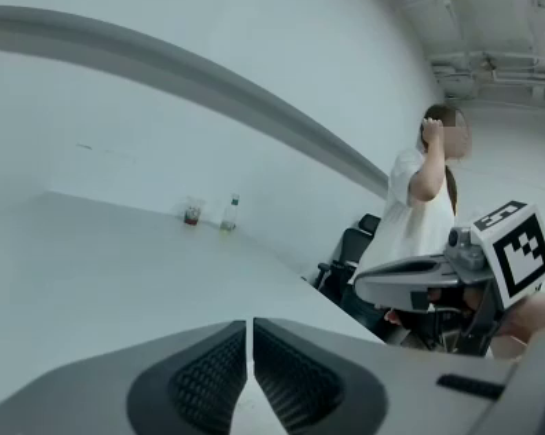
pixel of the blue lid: Not visible
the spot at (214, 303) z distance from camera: 42 cm
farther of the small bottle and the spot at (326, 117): The spot at (326, 117)
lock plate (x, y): Can't see any lock plate
